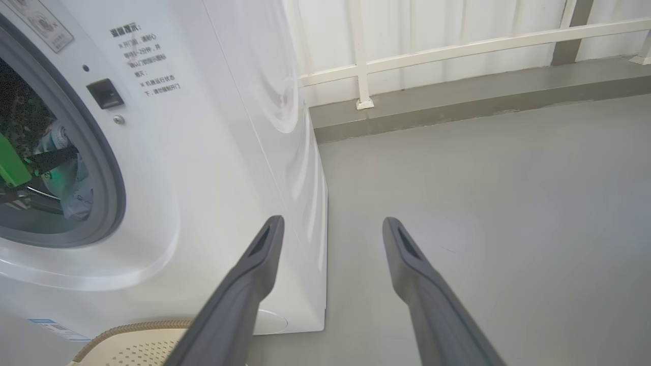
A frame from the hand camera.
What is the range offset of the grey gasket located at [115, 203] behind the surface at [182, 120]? about 7.7 cm
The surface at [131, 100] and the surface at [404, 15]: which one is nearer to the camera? the surface at [131, 100]
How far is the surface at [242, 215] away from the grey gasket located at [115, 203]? about 15.1 cm
